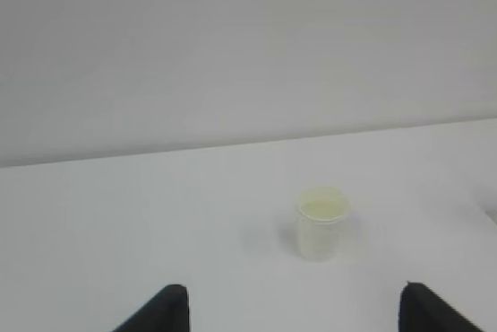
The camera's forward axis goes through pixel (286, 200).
> What are the camera-frame x, y, z coordinates of the white paper cup, in millimeters? The axes are x right, y down, z forward.
48, 7, 564
